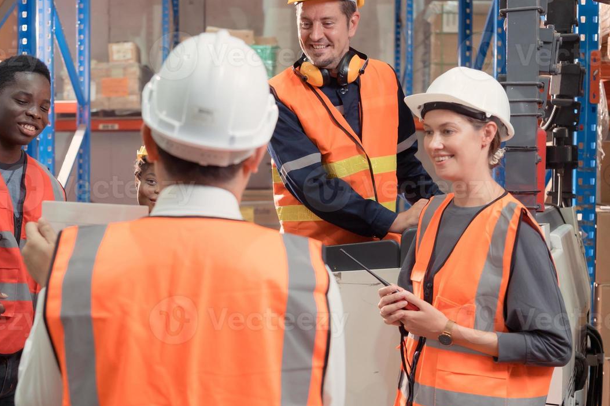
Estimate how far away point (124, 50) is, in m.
7.680
